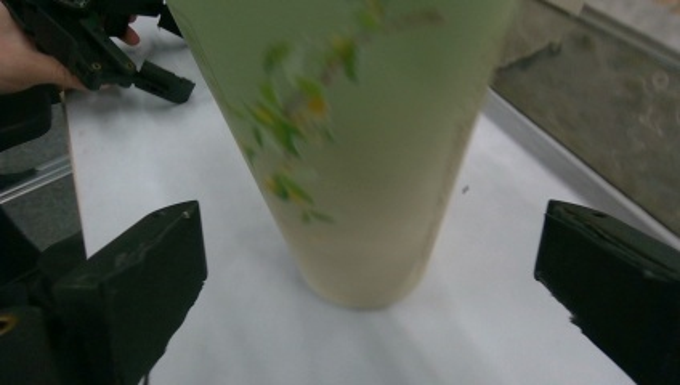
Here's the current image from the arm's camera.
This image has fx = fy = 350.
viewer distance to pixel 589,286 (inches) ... 2.9
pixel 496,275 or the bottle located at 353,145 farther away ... pixel 496,275
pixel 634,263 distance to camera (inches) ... 2.5
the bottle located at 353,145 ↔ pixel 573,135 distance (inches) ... 7.8
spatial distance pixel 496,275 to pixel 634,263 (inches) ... 5.3
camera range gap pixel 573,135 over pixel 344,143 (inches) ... 5.3
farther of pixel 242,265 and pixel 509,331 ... pixel 242,265
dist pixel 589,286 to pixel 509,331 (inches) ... 4.7
